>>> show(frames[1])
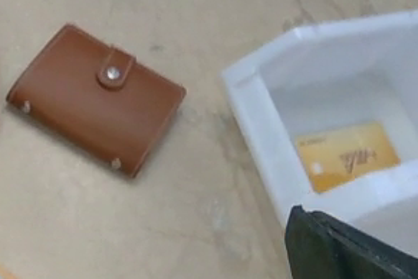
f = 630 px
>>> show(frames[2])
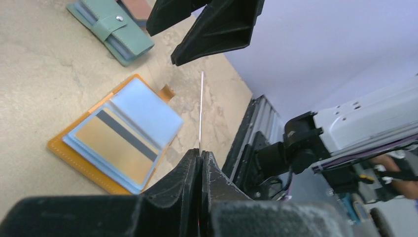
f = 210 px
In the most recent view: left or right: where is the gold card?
left

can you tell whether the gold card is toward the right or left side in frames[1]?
right

